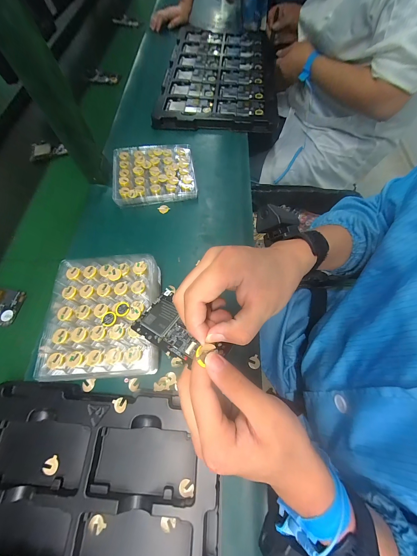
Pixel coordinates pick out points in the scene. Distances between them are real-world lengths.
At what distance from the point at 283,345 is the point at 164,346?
0.937 feet

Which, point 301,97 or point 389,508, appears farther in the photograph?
point 301,97

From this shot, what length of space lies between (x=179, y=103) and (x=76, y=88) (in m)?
0.39

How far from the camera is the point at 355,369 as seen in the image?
0.25m

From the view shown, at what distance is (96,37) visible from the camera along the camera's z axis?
1011mm

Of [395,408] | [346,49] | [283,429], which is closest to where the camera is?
[283,429]

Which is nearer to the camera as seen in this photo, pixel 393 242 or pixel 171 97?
pixel 393 242

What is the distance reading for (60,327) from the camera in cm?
30.6

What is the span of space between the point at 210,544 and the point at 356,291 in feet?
1.15

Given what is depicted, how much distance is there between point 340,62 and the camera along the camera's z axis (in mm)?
551

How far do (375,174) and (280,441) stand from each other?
1086mm

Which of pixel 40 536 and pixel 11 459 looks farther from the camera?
pixel 11 459

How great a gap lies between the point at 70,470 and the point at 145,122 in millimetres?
704

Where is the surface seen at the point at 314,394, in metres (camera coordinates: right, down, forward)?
(0.154, 0.170, 0.320)

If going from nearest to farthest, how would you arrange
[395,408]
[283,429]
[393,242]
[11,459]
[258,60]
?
[283,429] → [395,408] → [393,242] → [11,459] → [258,60]

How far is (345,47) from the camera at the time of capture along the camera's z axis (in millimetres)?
530

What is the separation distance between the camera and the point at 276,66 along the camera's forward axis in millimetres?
661

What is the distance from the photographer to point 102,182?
46.8 centimetres

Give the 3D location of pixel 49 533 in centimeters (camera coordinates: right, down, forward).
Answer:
(-18.1, 29.1, 25.1)

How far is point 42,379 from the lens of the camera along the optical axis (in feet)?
0.92

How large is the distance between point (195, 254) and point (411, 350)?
32.1 centimetres

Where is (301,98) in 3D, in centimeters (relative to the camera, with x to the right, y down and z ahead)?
(29.9, -57.4, 69.5)

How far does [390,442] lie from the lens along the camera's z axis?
0.652 feet
